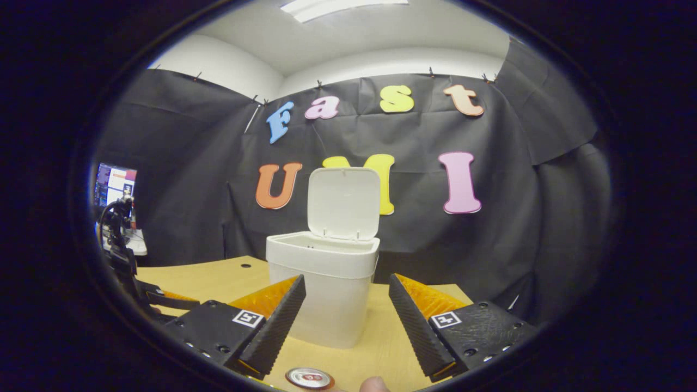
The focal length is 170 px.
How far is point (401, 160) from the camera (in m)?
0.74
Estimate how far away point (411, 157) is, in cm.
72.3
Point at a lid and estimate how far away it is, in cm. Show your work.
Position in the image: (344, 187)
Edge pixels: (307, 202), (379, 204)
Size in pixels = sqrt((379 - 307)^2 + (204 - 202)^2) = 72 px
Real size: about 19.1 cm
Distance = focal length * real size / size in pixels = 170 * 19.1 / 72 = 45.1 cm
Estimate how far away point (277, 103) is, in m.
1.12
